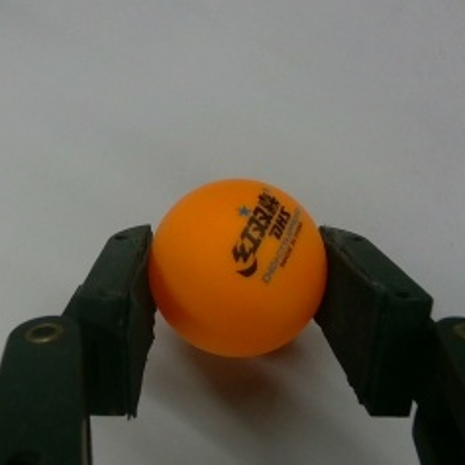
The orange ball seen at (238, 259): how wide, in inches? Around 1.4 inches, I'd say.
